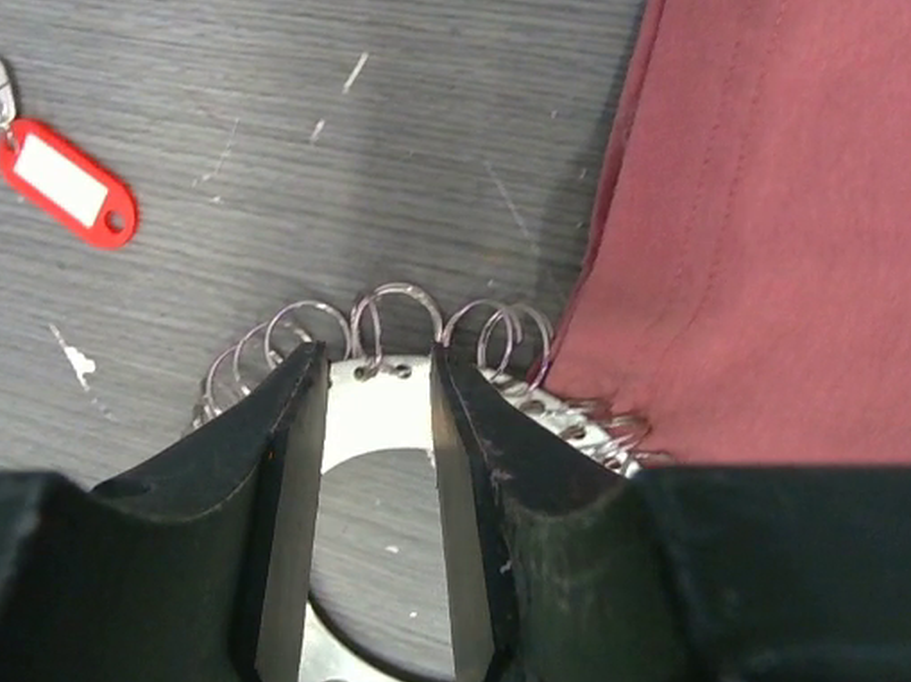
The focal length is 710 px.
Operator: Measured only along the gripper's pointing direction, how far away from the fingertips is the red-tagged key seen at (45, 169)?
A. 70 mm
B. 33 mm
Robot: A. 70 mm
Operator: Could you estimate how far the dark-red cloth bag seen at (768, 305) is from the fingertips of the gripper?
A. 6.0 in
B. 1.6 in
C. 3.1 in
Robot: C. 3.1 in
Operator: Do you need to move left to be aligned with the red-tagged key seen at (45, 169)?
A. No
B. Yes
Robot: B. Yes
